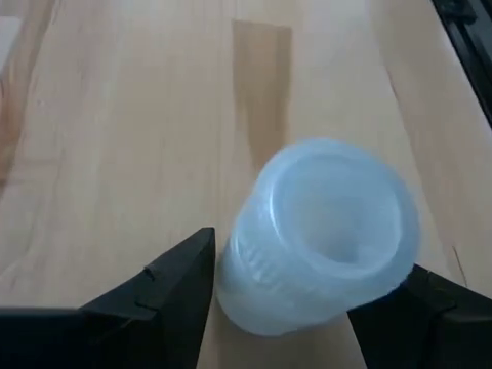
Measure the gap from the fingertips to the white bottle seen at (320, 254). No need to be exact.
My estimate: 5 centimetres.
